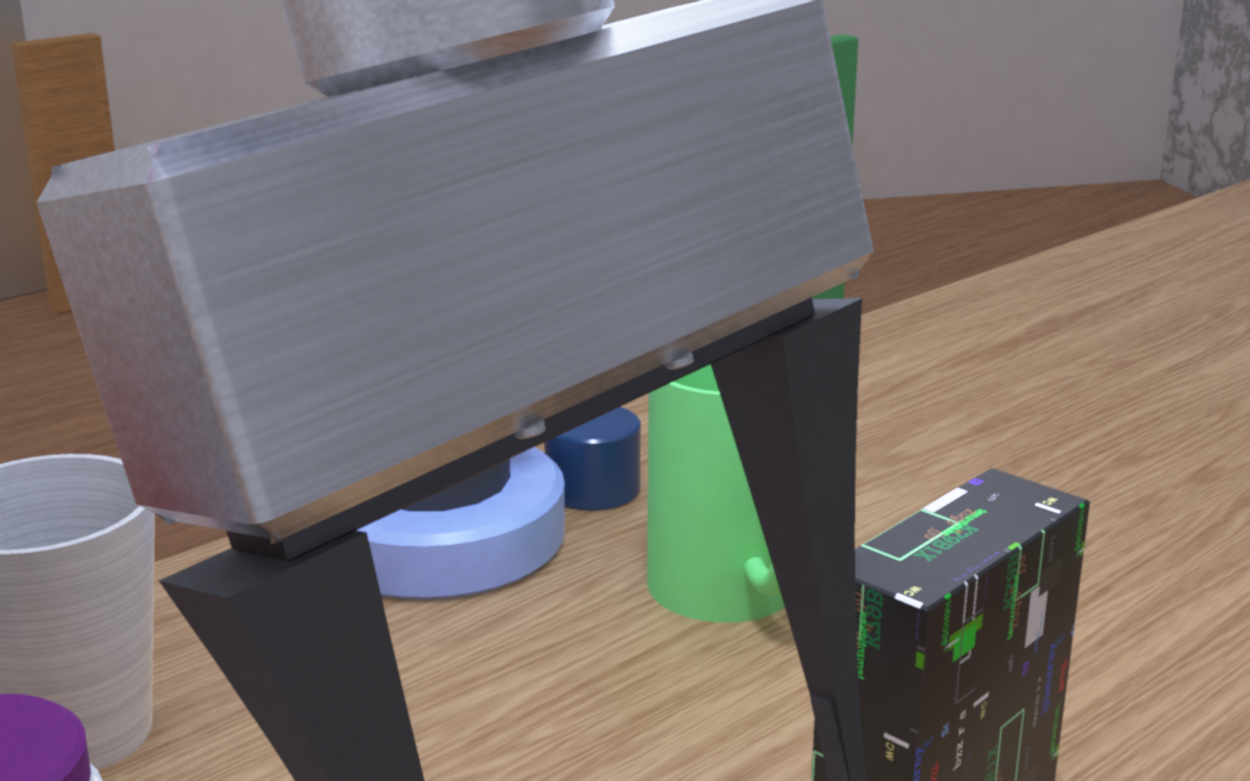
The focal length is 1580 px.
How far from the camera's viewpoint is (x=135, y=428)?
0.756 feet

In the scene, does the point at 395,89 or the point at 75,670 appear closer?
the point at 395,89

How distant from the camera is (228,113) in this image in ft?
11.83

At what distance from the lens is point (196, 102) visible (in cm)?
358.0

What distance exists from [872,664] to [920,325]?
2.243 ft

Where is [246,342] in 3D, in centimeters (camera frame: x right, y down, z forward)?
(-5.0, -0.6, 21.0)

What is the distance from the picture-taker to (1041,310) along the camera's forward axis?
3.697ft

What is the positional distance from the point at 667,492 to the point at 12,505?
0.916 ft

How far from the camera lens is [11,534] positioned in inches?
25.32

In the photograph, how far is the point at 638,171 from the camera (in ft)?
0.84

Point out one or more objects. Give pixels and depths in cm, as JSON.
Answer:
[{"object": "cylinder", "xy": [600, 461], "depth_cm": 82.3}]

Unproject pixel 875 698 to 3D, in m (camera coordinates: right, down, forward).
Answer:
(0.070, 0.086, 0.443)

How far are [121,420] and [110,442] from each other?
255.1 cm

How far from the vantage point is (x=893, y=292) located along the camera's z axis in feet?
11.09

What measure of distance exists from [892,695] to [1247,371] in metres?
0.67

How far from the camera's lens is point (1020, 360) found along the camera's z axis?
3.401 feet

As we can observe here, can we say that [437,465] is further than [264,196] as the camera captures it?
Yes

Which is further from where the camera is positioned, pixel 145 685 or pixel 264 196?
pixel 145 685
